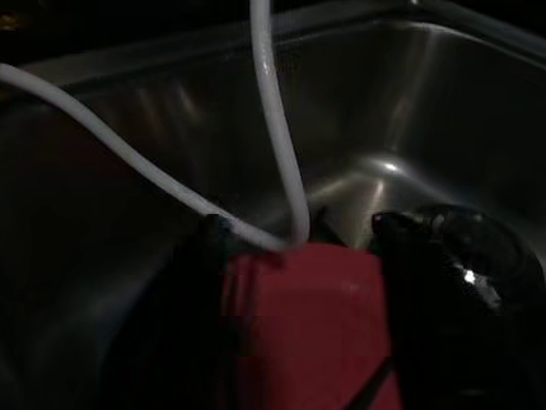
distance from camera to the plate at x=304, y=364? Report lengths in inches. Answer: 14.4 inches
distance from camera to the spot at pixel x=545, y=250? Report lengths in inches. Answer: 21.0 inches
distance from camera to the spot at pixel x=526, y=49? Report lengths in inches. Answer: 19.7 inches
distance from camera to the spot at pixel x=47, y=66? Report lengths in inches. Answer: 12.5 inches
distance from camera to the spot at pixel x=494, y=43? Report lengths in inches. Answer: 20.2 inches
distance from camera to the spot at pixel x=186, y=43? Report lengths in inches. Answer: 15.1 inches
